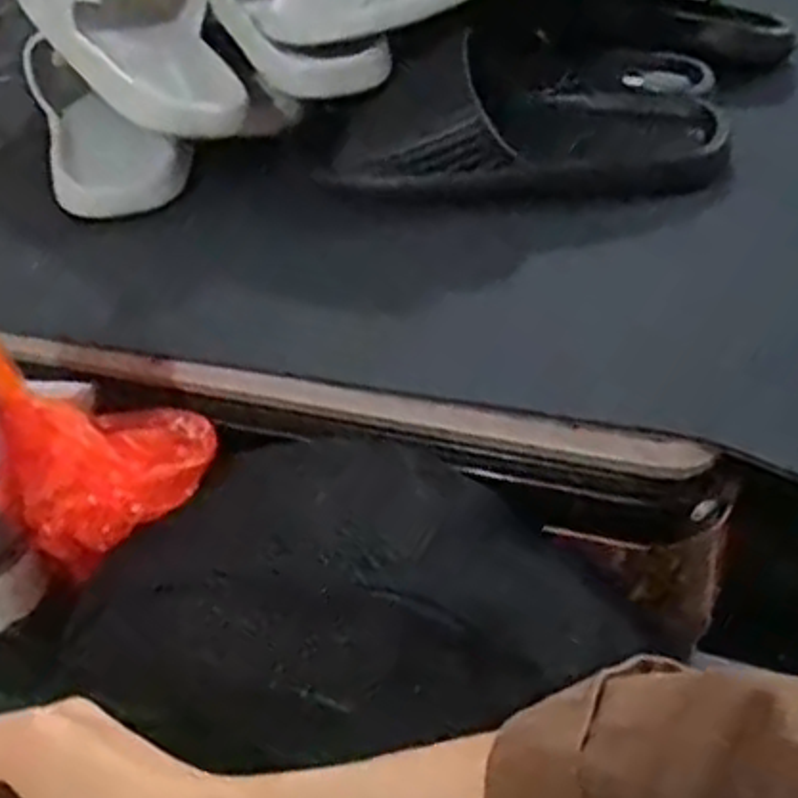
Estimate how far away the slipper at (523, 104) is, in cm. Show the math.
Edges: (344, 127), (729, 127)
True size parallel to the image plane ≈ 22.9 cm
Size in the image = 729 − 344 = 385 px
Focal length ≈ 1140 px
Depth = focal length × true size / size in the image = 1140 × 22.9 / 385 = 67.8 cm
